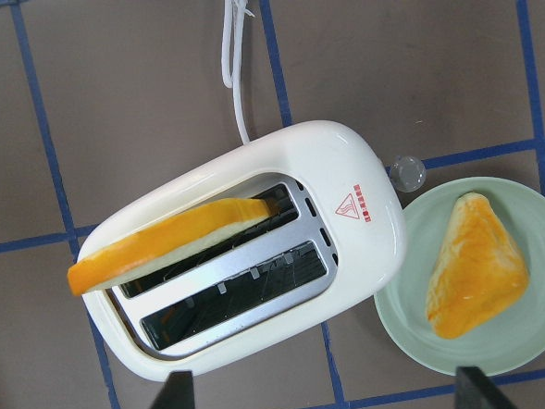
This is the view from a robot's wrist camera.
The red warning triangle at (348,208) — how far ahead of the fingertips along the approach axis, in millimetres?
119 millimetres.
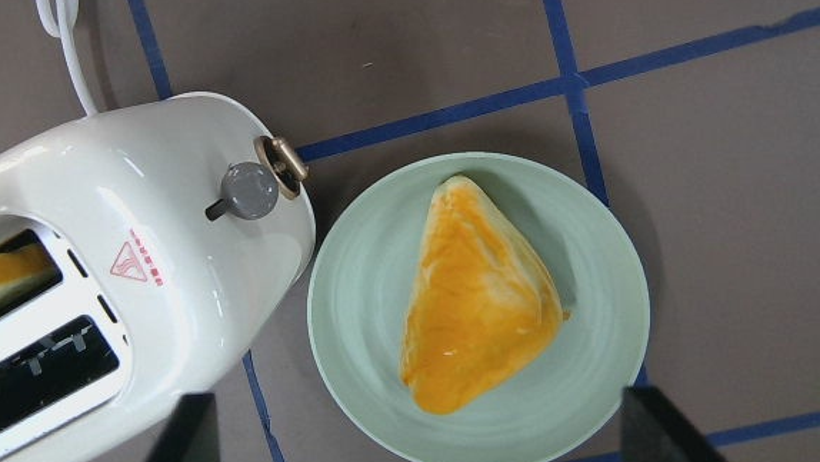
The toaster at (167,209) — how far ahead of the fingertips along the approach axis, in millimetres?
100 millimetres.
